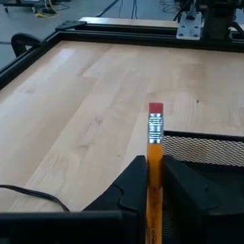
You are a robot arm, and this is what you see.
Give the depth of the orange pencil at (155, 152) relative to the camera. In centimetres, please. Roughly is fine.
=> 10 centimetres
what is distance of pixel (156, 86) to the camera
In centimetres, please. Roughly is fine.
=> 37 centimetres
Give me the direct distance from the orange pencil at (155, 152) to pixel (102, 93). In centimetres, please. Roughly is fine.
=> 27 centimetres
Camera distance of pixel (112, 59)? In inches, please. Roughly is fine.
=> 18 inches
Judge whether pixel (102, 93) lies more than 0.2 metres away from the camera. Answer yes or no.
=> yes
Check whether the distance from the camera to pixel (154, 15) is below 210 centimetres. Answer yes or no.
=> no
